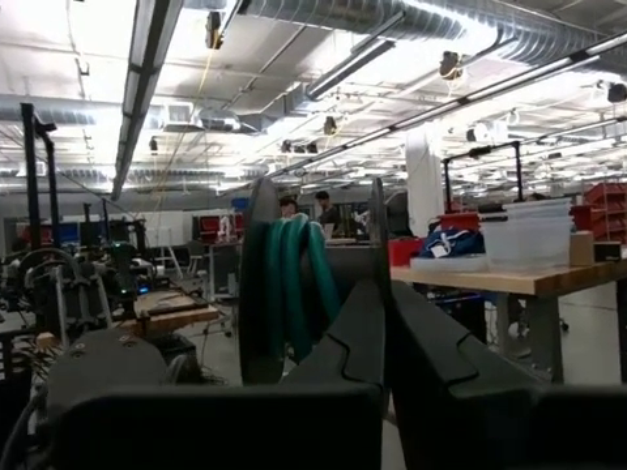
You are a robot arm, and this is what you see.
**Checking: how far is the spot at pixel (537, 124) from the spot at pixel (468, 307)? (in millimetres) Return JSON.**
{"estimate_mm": 3200}

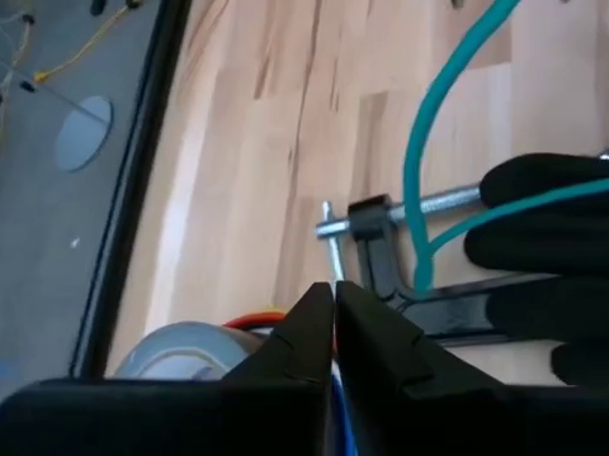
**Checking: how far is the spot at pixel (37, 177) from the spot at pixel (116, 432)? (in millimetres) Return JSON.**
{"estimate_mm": 2446}

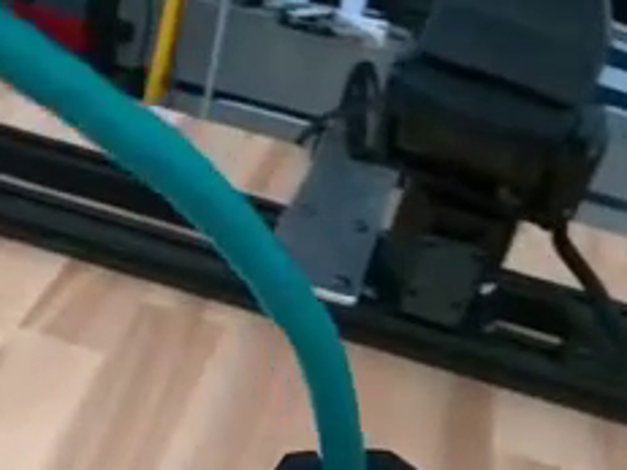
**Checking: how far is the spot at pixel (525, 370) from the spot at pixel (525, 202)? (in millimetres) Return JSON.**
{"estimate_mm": 87}

